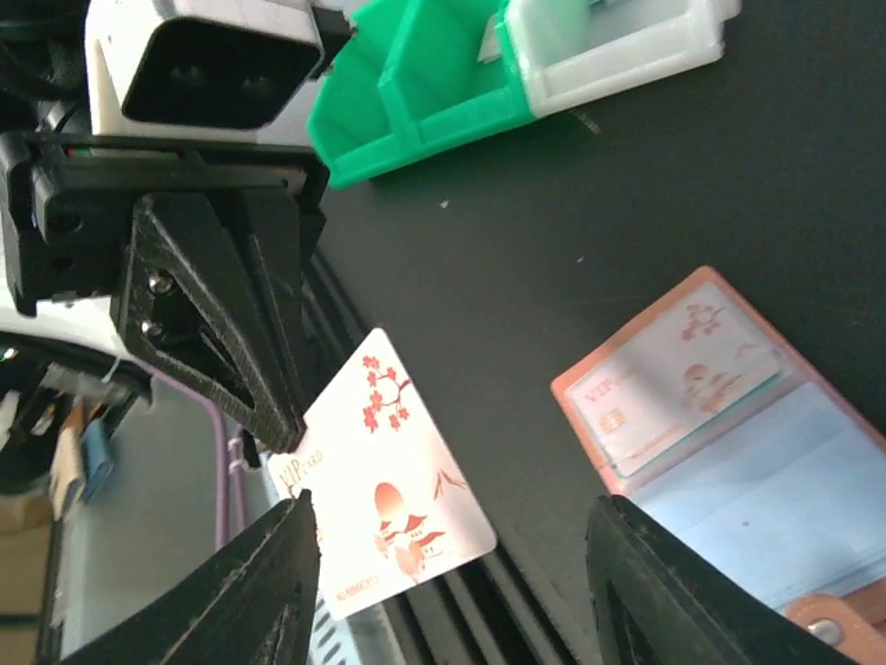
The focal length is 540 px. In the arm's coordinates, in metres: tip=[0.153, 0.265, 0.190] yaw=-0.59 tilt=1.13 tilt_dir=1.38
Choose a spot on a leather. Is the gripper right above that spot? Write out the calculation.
Leather: pixel (856, 629)
Spot straight below the gripper: (738, 597)
Offset right in the image ≈ 0.037 m
Offset up in the image ≈ -0.012 m
Image right, in the arm's axes = (cos(yaw), sin(yaw)) = (cos(-0.59), sin(-0.59)) = (0.831, -0.556)
Image up, in the arm's axes = (-sin(yaw), cos(yaw)) = (0.556, 0.831)
Move = offset right * image right + offset up * image up = 0.037 * (0.831, -0.556) + (-0.012) * (0.556, 0.831) = (0.024, -0.031) m
Target = tip + move = (0.153, 0.265) + (0.024, -0.031) = (0.177, 0.234) m
Length of the move = sqrt(0.024^2 + (-0.031)^2) = 0.039 m
Lined up (within 0.02 m)? 0.039 >= 0.02, so no
